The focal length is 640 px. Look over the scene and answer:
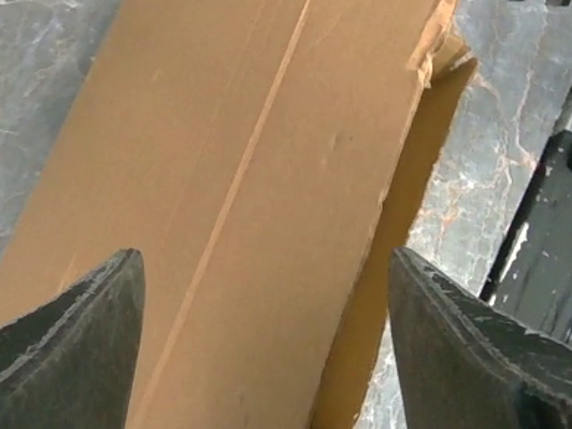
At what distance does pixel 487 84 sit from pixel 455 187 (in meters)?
0.081

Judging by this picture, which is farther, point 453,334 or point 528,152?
point 528,152

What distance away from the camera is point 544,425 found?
0.208 feet

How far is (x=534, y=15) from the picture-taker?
0.468 meters

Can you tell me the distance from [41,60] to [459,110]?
0.284m

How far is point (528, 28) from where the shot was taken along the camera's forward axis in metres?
0.465

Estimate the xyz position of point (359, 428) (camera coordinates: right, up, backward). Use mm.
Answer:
(46, -134, -407)

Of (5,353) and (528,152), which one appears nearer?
(5,353)

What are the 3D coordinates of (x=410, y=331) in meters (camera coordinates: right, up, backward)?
(0.023, -0.022, -0.121)

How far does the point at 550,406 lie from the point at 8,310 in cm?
29.9

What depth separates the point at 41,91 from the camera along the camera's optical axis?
1.298ft

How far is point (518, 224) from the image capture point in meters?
0.447

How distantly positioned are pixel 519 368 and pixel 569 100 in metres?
0.439

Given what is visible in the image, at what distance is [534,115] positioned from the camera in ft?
1.499

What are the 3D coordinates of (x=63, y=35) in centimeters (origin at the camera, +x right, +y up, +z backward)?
(-14.4, 11.6, -40.2)

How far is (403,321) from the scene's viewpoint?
0.127 meters

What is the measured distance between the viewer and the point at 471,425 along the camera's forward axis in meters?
0.086

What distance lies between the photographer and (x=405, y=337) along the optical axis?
0.410 ft

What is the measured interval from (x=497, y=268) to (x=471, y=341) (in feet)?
1.211

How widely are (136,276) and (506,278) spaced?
1.166 feet
